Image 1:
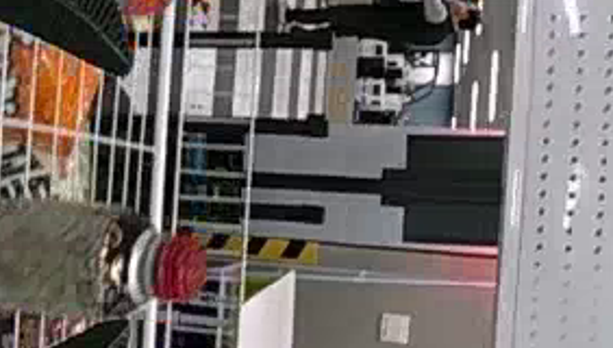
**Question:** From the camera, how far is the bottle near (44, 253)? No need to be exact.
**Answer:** 249 mm

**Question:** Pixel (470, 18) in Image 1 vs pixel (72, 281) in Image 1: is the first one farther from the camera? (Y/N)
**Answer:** Y

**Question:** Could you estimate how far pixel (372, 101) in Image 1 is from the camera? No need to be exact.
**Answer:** 8814 mm

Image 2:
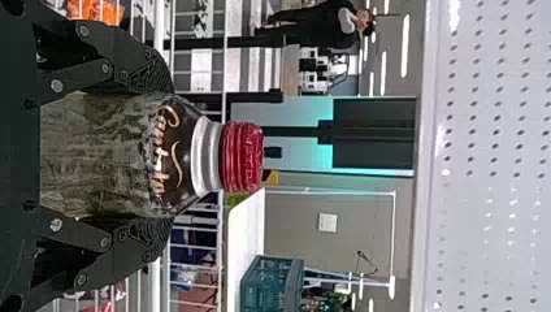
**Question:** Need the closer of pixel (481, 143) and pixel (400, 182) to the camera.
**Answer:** Pixel (481, 143)

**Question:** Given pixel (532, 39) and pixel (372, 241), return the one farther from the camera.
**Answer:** Pixel (372, 241)

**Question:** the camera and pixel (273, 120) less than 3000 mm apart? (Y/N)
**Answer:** Y

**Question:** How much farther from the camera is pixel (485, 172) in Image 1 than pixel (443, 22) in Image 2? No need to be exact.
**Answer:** 1025 mm

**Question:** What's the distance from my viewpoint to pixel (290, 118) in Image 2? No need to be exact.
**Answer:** 2093 mm

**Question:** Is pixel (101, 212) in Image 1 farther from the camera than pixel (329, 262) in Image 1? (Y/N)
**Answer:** N

